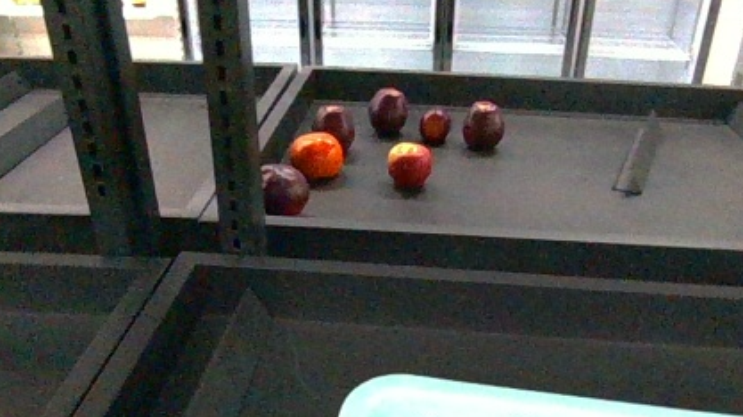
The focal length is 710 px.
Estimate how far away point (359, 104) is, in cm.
153.6
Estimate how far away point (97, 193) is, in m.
0.795
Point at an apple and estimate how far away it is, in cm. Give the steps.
Position in the image: (412, 159)
Edges: (410, 143), (410, 188)
Apparent size = 188 − 143 = 45 px
Real size ≈ 7.2 cm
Depth = focal length × real size ÷ apparent size = 710 × 7.2 ÷ 45 = 113.6 cm
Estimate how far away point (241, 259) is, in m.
0.823
